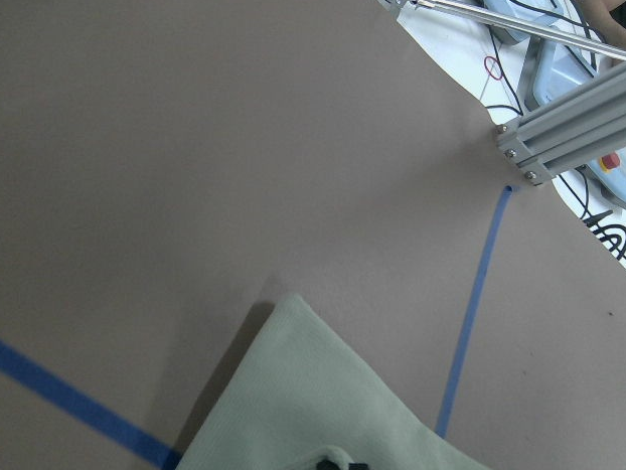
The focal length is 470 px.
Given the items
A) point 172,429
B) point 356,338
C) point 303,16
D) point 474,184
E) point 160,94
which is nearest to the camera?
point 172,429

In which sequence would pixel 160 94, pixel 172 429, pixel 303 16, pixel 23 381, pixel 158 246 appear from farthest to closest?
pixel 303 16
pixel 160 94
pixel 158 246
pixel 172 429
pixel 23 381

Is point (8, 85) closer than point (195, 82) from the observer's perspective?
Yes

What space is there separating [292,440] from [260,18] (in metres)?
0.291

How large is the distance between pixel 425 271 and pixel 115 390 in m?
0.235

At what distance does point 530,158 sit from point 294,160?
262mm

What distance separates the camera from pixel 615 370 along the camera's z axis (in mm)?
472

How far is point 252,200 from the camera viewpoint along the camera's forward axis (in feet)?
0.980

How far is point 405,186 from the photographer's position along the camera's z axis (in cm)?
38.1

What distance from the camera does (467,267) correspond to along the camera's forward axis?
393 millimetres

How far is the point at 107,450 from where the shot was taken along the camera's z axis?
0.214 m

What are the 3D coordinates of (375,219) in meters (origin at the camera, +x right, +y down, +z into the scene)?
(0.047, -0.011, 0.352)

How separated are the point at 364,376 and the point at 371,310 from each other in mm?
46

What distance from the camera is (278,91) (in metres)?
0.338

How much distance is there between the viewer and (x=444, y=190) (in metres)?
0.406

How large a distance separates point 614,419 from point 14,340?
50.2 cm

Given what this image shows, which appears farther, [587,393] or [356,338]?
[587,393]

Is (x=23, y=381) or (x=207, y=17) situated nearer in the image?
(x=23, y=381)

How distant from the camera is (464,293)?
382 millimetres

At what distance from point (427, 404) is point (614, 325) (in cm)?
29.5

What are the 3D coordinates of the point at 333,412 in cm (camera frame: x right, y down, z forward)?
(1.3, 10.8, 28.4)

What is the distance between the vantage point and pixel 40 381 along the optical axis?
8.22 inches

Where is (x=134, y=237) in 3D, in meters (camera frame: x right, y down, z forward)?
(-0.096, 0.001, 0.252)
